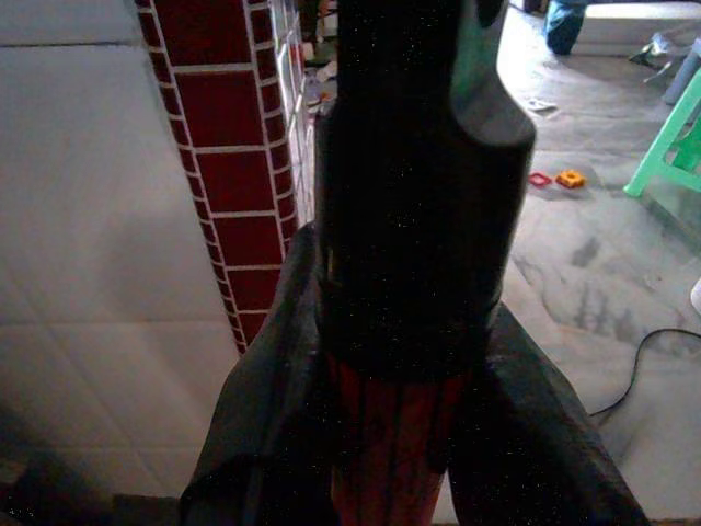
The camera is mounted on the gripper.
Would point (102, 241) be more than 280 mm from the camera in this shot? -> yes
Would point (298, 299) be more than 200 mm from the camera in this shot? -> no
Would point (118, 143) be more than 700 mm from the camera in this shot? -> no
